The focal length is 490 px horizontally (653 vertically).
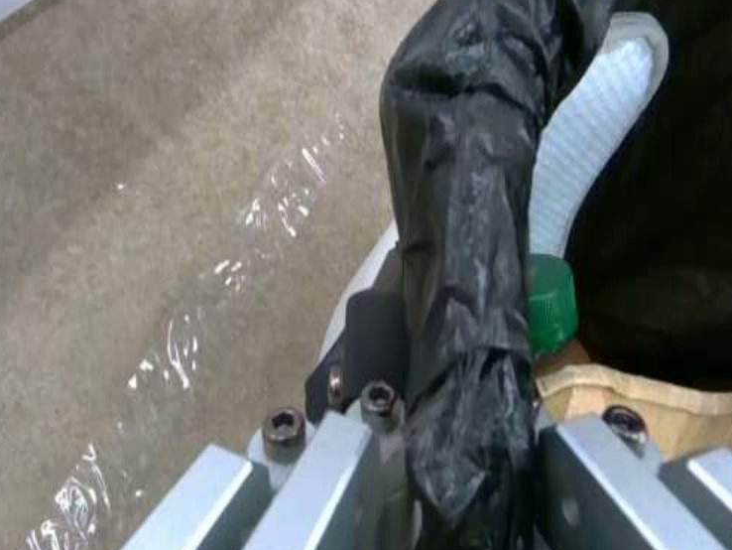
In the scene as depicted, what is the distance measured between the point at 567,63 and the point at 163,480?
0.348m

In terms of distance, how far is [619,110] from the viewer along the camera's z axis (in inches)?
6.23

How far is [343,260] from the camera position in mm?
449

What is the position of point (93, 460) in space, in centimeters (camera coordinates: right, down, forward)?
(-19.5, 9.9, 34.8)

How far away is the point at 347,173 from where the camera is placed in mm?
477

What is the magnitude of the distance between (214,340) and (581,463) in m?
0.356

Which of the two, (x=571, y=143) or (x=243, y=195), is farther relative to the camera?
(x=243, y=195)

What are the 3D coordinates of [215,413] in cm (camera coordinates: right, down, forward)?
(-11.7, 8.1, 38.1)

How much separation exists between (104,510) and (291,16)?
38.7 centimetres

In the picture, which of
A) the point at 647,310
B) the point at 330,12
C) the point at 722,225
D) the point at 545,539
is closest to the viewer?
the point at 545,539

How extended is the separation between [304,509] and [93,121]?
1.415ft

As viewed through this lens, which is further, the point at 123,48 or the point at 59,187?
the point at 123,48

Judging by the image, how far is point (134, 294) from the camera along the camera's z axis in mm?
389

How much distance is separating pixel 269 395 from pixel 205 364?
0.053 m

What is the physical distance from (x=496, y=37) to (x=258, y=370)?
335mm

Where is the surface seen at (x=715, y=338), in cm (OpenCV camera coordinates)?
(15.6, 2.1, 21.3)

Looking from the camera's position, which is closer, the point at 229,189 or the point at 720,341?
the point at 720,341

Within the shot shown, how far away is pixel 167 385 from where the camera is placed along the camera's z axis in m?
0.376

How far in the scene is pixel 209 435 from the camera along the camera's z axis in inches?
14.76

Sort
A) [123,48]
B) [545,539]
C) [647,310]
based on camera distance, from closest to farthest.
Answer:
[545,539], [647,310], [123,48]

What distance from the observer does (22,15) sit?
422mm

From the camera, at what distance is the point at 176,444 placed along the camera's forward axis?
0.366m

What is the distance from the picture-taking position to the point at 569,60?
4.36 inches
